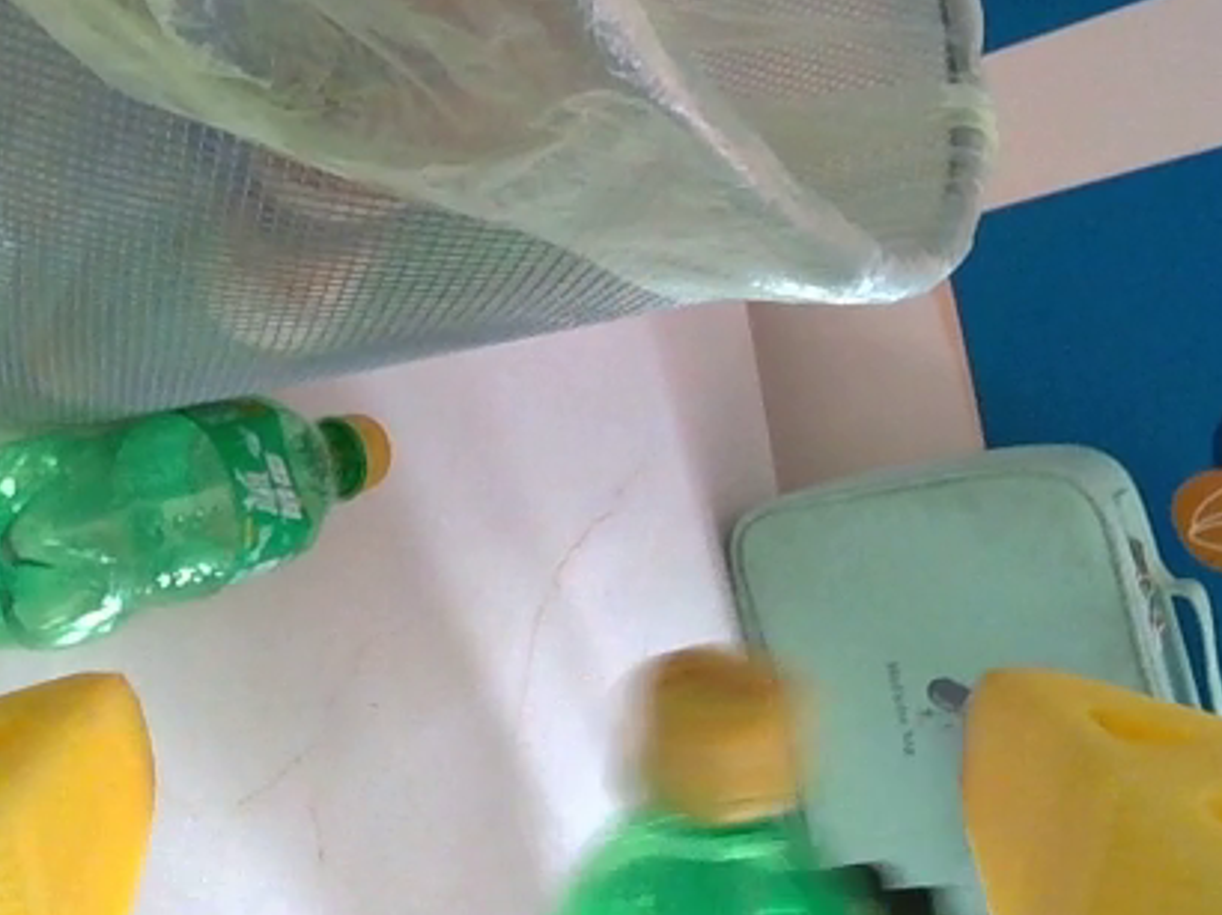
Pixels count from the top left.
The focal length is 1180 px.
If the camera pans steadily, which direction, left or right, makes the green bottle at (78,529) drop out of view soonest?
right
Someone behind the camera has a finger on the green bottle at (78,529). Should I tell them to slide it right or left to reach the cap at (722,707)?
right
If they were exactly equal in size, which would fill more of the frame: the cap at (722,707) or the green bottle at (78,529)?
the cap
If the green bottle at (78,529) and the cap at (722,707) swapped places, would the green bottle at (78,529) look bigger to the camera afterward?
yes
